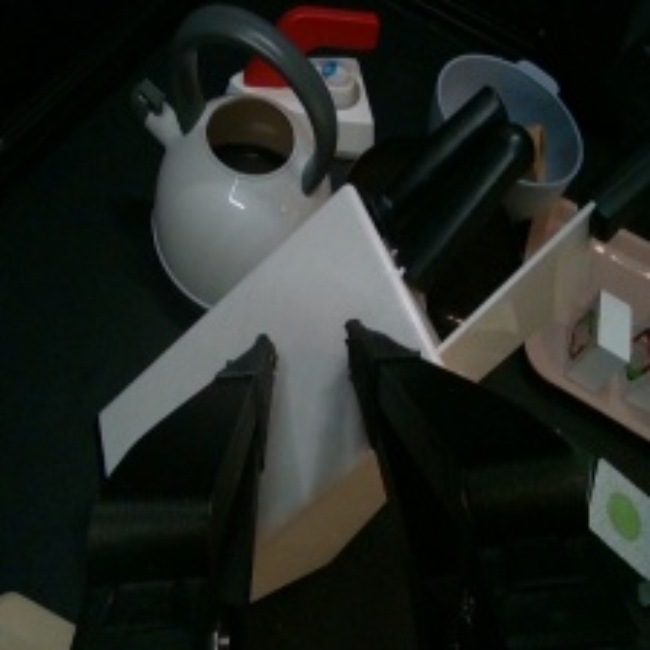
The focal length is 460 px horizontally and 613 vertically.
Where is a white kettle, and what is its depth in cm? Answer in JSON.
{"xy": [201, 213], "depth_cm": 26.4}
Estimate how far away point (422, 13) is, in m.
0.490
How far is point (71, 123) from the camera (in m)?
0.348
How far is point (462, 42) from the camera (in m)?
0.484
